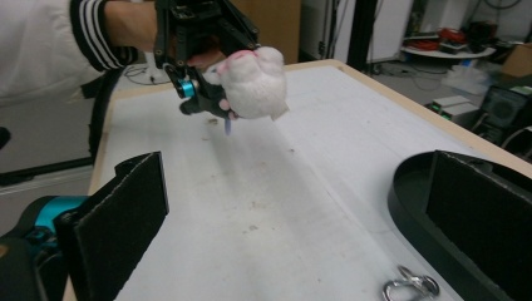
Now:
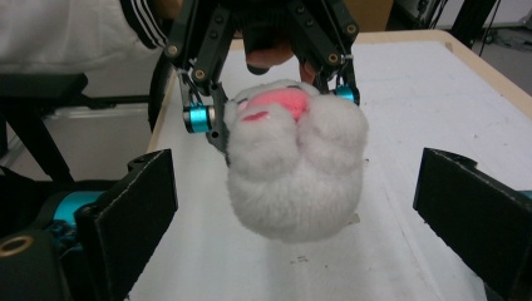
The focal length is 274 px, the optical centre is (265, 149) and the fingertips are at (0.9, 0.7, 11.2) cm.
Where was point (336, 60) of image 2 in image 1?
[252, 46]
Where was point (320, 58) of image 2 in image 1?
[243, 47]
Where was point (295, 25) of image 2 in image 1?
[224, 32]
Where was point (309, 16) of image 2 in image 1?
[231, 26]
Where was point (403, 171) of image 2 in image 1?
[321, 153]
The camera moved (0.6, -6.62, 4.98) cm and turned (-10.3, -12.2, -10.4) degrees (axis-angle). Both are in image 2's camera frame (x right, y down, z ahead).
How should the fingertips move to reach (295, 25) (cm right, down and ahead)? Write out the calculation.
Same point in image 1: (224, 32)
Lens distortion: small
With the camera's turn undone = (224, 32) rotated by (10.3, 12.2, 10.4) degrees = (310, -32)
Disparity in y = -32 - 25 = -57 px
Pixels from centre = -32 - 149 = -181 px
Depth = (focal length × move down - pixels from centre × move ahead) / disparity = (274 × (-6.62) - (-181) × 4.98) / (-57) = (-1813.88 - (-901.38)) / (-57) = -912.5 / (-57) = 16.0 cm
Right of the camera = (x - centre x) × depth / focal length = (295 - 265) × 16.0 / 274 = 1.8 cm
Down from the camera = (y - centre y) × depth / focal length = (25 - 149) × 16.0 / 274 = -7.2 cm
Offset = (right, down, depth) - fingertips = (1.8, -7.2, 16.0) - (0.9, 0.7, 11.2) = (0.9, -7.9, 4.8) cm
Is that point where the fingertips would close? no
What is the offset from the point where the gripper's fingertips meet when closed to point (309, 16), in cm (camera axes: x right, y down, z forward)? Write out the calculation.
Same point in image 1: (231, 26)
Lens distortion: small
With the camera's turn undone = (231, 26) rotated by (10.3, 12.2, 10.4) degrees = (319, -39)
Disparity in y = -39 - 16 = -55 px
Pixels from centre = -39 - 149 = -188 px
Depth = (focal length × move down - pixels from centre × move ahead) / disparity = (274 × (-6.62) - (-188) × 4.98) / (-55) = (-1813.88 - (-936.24)) / (-55) = -877.64 / (-55) = 16.0 cm
Right of the camera = (x - centre x) × depth / focal length = (309 - 265) × 16.0 / 274 = 2.6 cm
Down from the camera = (y - centre y) × depth / focal length = (16 - 149) × 16.0 / 274 = -7.8 cm
Offset = (right, down, depth) - fingertips = (2.6, -7.8, 16.0) - (0.9, 0.7, 11.2) = (1.7, -8.5, 4.8) cm
Is that point where the fingertips would close? no
